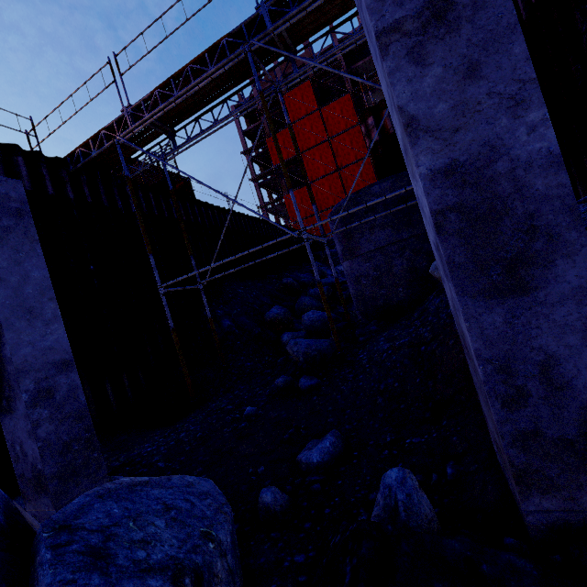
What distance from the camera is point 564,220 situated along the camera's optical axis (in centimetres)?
142

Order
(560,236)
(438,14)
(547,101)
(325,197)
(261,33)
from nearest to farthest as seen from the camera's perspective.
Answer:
(560,236), (438,14), (261,33), (547,101), (325,197)

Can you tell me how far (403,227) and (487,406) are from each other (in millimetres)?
6062

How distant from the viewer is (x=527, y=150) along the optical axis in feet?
4.75

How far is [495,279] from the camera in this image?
1.55 m

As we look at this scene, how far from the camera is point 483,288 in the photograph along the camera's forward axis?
1.57 m

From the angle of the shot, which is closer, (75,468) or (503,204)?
(503,204)

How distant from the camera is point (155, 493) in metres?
2.15

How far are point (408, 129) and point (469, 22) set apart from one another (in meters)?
0.54

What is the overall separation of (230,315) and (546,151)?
10.8m

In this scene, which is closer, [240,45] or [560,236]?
[560,236]

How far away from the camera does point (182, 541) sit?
1.67 meters

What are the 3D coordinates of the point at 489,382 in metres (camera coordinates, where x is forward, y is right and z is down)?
(1.60, 1.07, 0.49)

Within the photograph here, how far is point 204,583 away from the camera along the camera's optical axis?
149cm

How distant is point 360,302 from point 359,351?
2.44 m

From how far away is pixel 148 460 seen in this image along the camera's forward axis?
4.91 metres

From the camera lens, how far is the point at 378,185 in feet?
23.9

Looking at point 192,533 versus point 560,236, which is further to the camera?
point 192,533

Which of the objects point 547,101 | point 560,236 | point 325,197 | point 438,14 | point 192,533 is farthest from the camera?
point 325,197

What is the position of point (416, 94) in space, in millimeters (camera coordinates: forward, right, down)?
(1597, 671, -1080)

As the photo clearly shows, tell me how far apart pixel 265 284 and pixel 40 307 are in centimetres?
1191

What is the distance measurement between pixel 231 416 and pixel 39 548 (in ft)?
14.7

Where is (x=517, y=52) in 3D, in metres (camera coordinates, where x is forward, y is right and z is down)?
(1.42, 1.09, -1.17)
